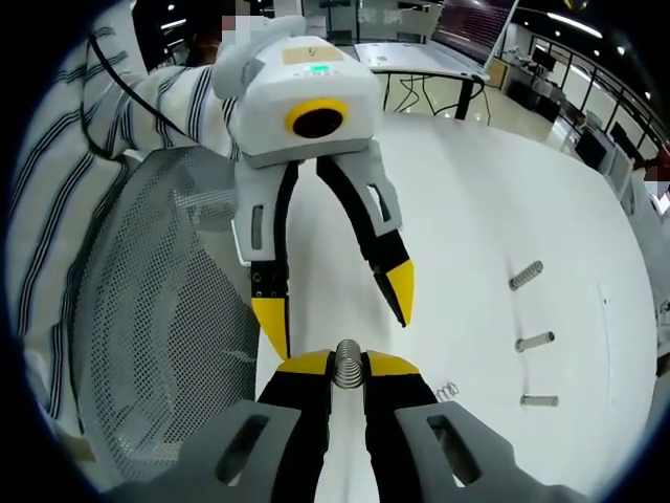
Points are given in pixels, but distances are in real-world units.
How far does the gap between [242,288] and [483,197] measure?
375mm

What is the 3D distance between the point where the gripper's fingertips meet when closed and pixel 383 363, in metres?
0.035

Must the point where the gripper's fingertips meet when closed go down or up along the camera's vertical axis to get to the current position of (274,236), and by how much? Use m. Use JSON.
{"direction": "up", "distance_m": 0.073}

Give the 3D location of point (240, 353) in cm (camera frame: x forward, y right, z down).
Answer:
(22.4, -12.2, 11.5)

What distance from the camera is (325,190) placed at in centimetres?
31.2

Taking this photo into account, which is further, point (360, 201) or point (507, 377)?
point (507, 377)

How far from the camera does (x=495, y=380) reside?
17.3cm

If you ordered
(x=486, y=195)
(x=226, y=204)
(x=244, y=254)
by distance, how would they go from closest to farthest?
(x=244, y=254) → (x=226, y=204) → (x=486, y=195)

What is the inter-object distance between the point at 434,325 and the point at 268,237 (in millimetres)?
185

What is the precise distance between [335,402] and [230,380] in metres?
0.120

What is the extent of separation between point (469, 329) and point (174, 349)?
0.995ft

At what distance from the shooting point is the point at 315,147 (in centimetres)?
11.0

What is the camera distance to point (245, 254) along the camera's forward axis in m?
0.123

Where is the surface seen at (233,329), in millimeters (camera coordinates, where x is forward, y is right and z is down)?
(227, -129, 86)

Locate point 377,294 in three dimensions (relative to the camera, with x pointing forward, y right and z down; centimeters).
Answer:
(23.3, 3.6, 4.1)

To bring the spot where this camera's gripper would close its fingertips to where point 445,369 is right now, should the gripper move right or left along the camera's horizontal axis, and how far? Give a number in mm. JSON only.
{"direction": "right", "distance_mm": 99}

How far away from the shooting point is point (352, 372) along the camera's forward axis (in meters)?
0.104

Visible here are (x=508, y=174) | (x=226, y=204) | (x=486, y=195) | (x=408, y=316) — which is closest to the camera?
(x=408, y=316)

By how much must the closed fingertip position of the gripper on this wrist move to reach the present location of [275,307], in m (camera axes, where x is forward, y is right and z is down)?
(0.004, -0.046, -0.030)

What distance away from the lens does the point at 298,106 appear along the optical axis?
0.071 m

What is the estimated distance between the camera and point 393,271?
141mm

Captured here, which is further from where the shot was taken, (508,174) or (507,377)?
(508,174)

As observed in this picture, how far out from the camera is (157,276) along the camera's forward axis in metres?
0.156

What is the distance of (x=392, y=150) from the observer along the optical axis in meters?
0.354

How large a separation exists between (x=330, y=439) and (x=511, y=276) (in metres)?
0.287

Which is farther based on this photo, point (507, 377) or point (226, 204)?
point (226, 204)

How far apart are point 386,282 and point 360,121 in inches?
3.87
